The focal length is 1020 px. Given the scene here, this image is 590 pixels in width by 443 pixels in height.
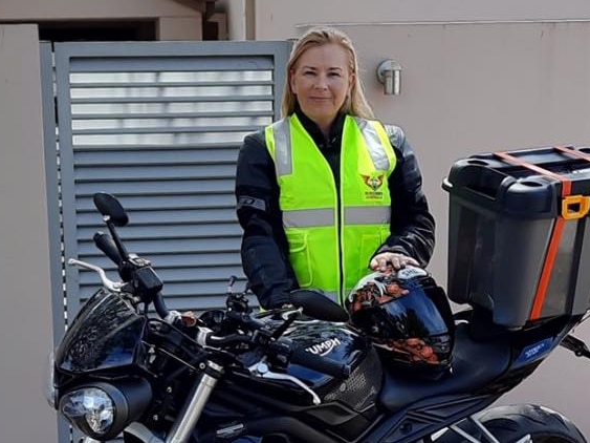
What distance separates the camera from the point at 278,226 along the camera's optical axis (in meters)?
3.13

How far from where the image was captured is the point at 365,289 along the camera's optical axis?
274 centimetres

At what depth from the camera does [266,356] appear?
2.44 metres

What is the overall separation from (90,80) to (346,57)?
1812 millimetres

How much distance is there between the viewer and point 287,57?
4723 mm

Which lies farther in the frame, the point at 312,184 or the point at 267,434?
the point at 312,184

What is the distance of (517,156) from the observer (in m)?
3.00

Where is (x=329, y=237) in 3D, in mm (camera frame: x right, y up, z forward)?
(106, -50, 3109)

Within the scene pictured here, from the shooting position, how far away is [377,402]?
2.67 m

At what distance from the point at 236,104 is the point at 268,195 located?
174cm

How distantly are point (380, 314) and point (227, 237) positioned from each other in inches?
87.2

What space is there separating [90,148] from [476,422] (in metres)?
2.43

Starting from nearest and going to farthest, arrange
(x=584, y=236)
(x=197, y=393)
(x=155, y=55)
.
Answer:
(x=197, y=393)
(x=584, y=236)
(x=155, y=55)

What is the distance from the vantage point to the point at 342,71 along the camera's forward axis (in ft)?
10.3

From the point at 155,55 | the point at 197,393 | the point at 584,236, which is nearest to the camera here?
the point at 197,393

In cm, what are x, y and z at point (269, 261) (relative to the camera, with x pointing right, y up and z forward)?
(-7, -12, 301)

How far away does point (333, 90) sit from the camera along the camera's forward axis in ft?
10.3

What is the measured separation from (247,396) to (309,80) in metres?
1.09

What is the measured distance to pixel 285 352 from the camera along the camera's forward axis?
93.2 inches

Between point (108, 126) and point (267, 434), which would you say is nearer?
point (267, 434)

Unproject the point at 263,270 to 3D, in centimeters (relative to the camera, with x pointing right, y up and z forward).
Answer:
(-9, -14, 300)

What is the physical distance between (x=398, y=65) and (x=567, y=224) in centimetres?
208

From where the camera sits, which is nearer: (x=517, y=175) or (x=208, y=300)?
(x=517, y=175)
